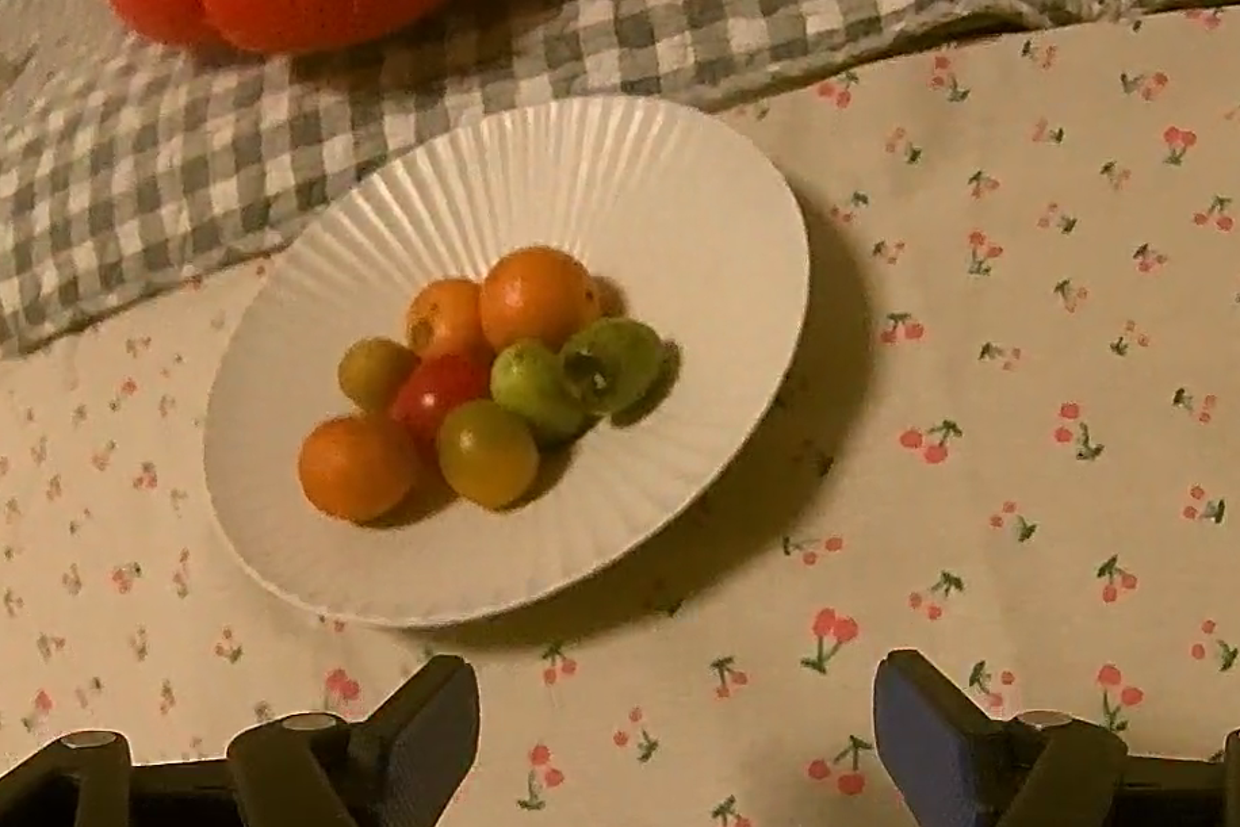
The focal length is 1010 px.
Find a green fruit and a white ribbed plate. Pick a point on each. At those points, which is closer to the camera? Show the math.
Green fruit: pixel (529, 385), depth ≈ 30.4 cm
White ribbed plate: pixel (673, 207), depth ≈ 34.3 cm
Comparison: 30.4 < 34.3
Closer to the camera: green fruit
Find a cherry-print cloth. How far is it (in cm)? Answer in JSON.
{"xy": [1177, 409], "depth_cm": 27.1}
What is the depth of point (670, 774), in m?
0.256
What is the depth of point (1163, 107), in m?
0.331
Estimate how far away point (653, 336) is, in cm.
30.4
